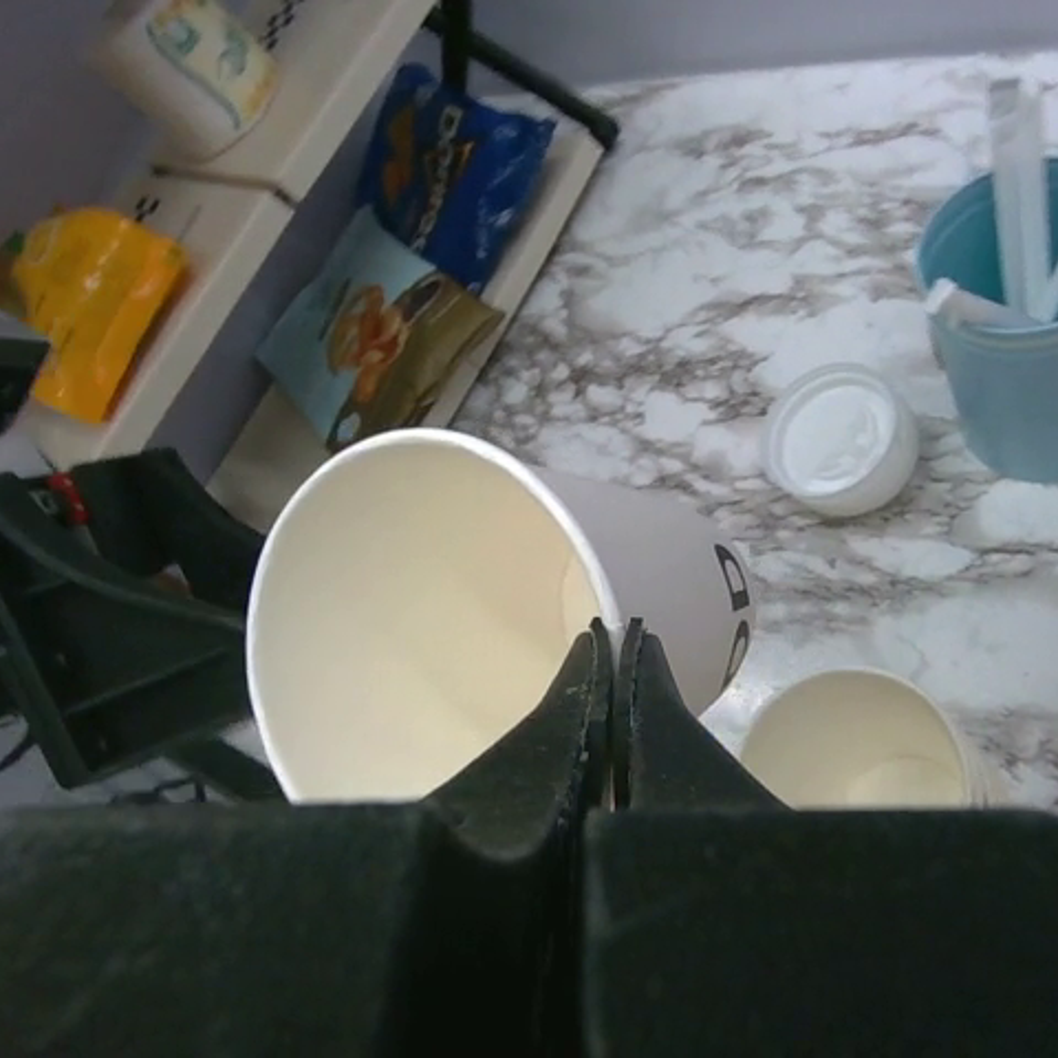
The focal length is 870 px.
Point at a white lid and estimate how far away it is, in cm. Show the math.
Pixel: (840, 435)
Edges: (780, 398), (905, 482)
Size in pixels = √((905 − 780)² + (482 − 398)²) = 151 px
Physical size ≈ 10.1 cm
Distance = focal length × physical size / size in pixels = 870 × 10.1 / 151 = 58.2 cm
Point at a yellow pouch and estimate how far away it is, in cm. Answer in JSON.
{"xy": [91, 274], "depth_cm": 53.2}
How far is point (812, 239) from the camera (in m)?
0.67
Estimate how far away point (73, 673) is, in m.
0.27
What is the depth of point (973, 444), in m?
0.53
